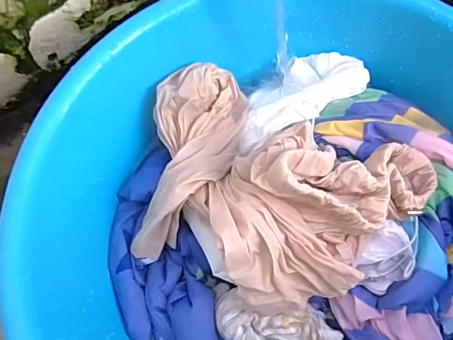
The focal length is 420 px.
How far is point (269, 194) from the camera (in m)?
0.410
